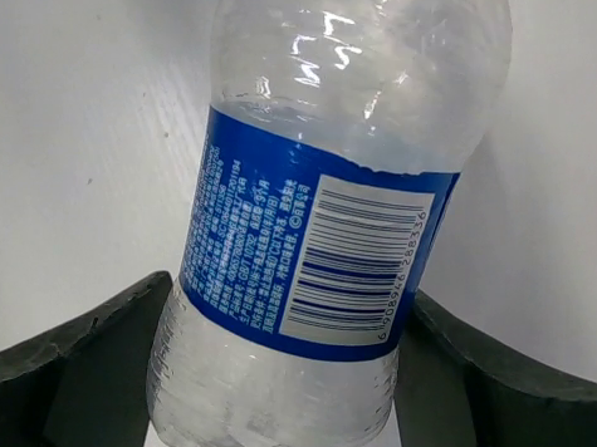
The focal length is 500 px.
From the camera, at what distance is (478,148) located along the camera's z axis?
0.662 ft

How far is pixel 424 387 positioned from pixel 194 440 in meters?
0.050

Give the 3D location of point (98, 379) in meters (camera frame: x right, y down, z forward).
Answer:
(-0.039, 0.030, 0.095)

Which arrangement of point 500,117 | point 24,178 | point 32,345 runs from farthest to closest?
point 24,178 > point 500,117 > point 32,345

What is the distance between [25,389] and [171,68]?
0.604 feet

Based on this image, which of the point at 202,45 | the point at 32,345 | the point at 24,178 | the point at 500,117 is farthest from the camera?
the point at 24,178

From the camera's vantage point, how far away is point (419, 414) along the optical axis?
0.103 meters

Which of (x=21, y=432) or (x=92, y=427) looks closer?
(x=21, y=432)

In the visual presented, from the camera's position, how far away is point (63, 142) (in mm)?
248

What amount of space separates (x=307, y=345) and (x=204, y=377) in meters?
0.023

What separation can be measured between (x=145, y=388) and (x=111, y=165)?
0.500 feet

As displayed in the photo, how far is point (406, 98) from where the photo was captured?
0.084 m

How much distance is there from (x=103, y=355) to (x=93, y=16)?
0.628 ft

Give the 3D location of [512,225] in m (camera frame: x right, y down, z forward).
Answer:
(0.089, 0.001, 0.205)

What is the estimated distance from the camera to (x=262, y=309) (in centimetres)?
9.2

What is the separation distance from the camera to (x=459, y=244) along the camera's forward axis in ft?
0.693

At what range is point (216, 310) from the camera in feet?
0.317

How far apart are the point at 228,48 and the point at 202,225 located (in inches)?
1.33

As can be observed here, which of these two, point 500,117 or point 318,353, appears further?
point 500,117

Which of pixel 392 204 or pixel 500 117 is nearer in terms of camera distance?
pixel 392 204

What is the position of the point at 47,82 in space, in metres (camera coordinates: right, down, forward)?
(-0.126, -0.071, 0.243)

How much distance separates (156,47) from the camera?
226mm

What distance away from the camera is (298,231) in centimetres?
8.6
